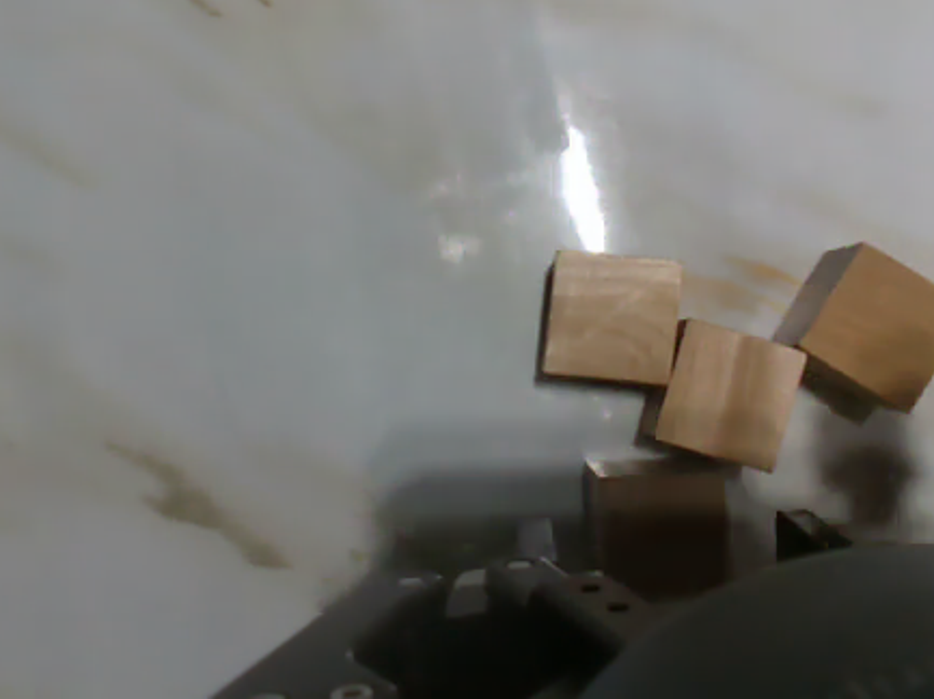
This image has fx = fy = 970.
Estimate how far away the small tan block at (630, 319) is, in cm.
20.8
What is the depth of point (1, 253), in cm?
23.9
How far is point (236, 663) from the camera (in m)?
0.23
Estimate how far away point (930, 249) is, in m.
0.24
